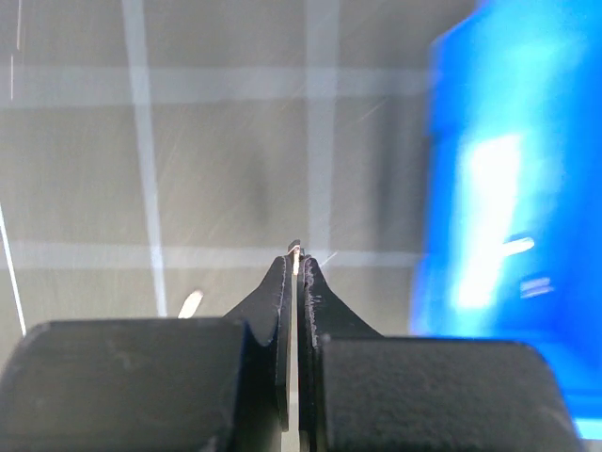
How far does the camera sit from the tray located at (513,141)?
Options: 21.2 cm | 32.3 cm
21.2 cm

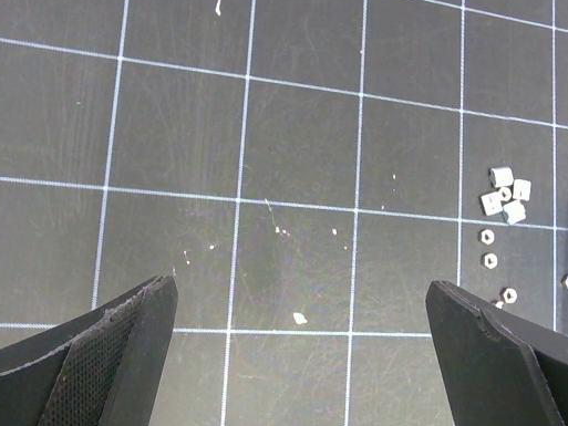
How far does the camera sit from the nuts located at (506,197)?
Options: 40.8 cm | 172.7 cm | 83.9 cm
40.8 cm

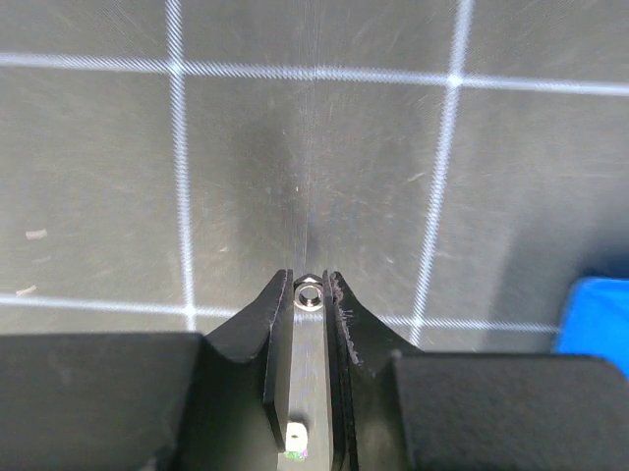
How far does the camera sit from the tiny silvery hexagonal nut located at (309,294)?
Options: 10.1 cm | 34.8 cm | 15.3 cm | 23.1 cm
15.3 cm

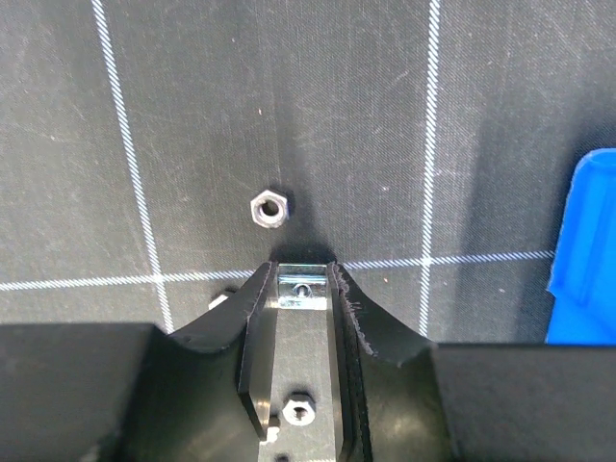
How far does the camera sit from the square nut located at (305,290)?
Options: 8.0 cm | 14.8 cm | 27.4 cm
14.8 cm

